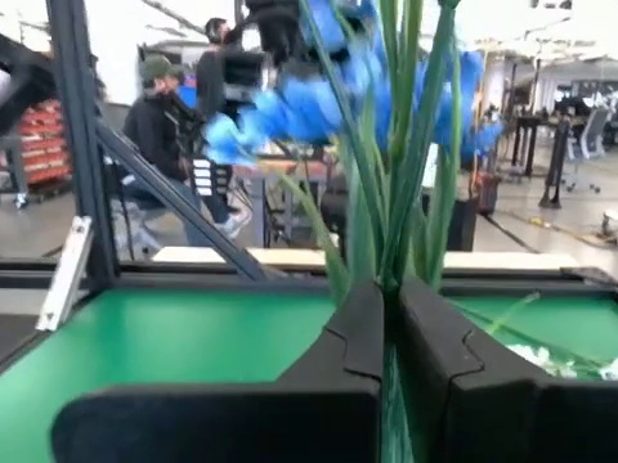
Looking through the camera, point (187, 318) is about 52.3 centimeters away.
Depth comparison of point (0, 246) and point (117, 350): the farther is point (0, 246).
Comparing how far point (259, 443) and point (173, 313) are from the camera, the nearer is point (259, 443).
